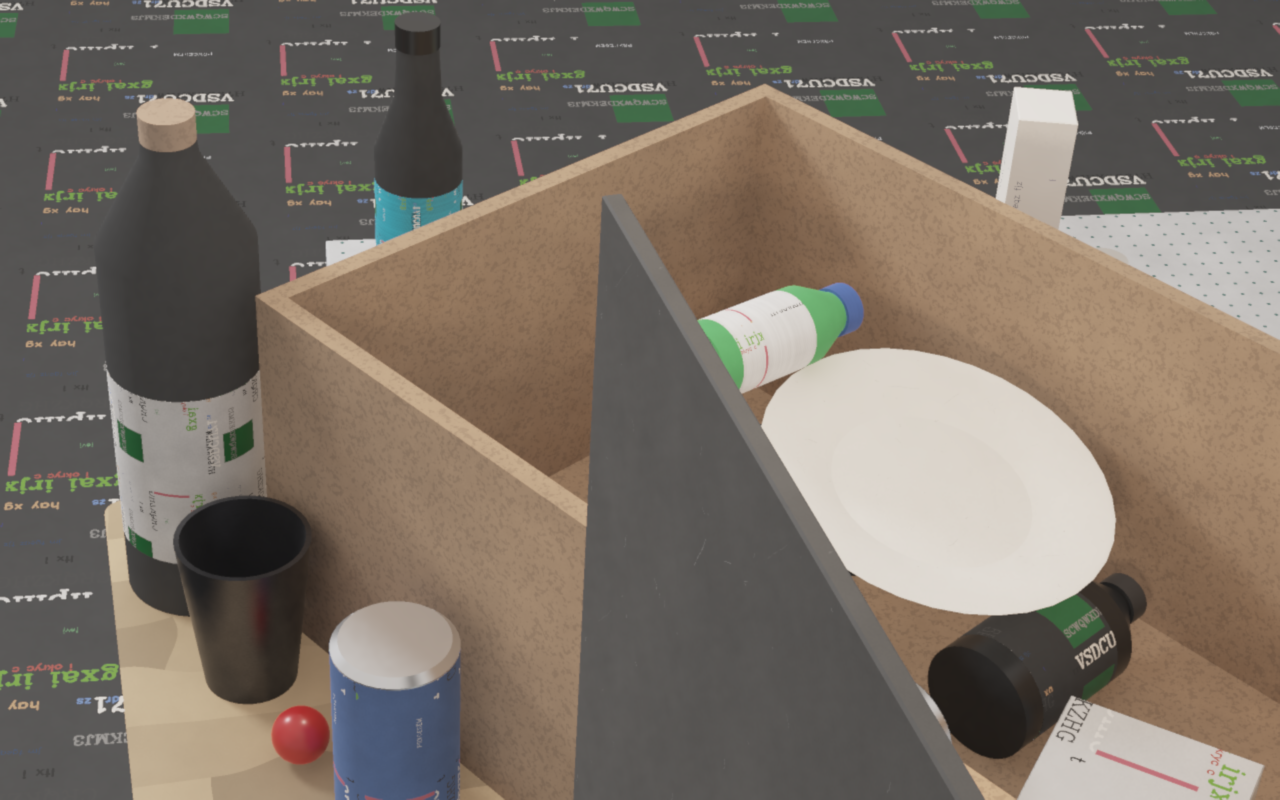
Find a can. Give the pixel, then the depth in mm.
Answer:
(396, 704), 1097 mm

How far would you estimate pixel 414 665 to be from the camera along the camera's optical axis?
1100 millimetres

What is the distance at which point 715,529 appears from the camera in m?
0.761

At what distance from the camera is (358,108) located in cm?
342.1

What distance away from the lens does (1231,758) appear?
115.7 centimetres

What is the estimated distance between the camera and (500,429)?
137.2cm

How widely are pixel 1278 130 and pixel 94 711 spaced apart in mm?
2133

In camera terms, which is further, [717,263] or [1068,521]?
[717,263]

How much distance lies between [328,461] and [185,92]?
235.6 centimetres

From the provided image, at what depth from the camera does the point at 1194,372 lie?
1.241 m

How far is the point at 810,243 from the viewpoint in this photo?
4.697 ft

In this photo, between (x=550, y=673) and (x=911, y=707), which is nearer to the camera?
(x=911, y=707)

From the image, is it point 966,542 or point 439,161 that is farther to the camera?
point 439,161

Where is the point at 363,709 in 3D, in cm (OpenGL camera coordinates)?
(-13.8, -15.4, -110.3)

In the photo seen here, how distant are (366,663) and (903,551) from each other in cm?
30.0

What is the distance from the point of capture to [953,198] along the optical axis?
1.325 metres

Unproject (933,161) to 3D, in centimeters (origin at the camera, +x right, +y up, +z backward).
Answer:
(44.8, 36.4, -337.7)

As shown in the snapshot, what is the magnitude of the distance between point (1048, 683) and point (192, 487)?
49.0 cm
